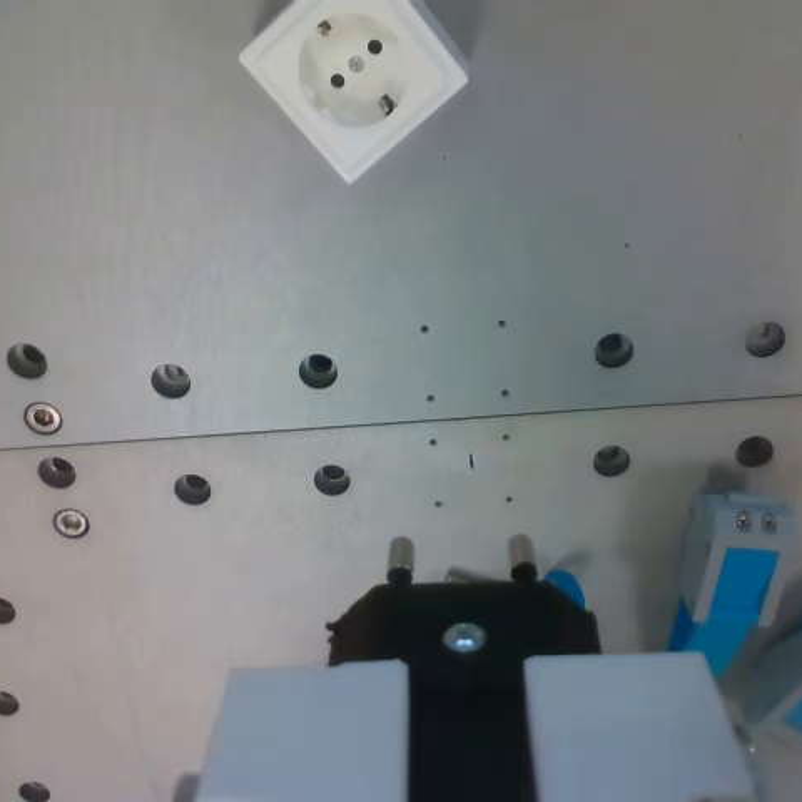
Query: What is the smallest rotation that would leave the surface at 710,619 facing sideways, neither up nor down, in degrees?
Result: 81 deg
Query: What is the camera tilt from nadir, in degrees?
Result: 27 deg
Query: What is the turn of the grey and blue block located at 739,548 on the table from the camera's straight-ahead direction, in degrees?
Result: 5 deg
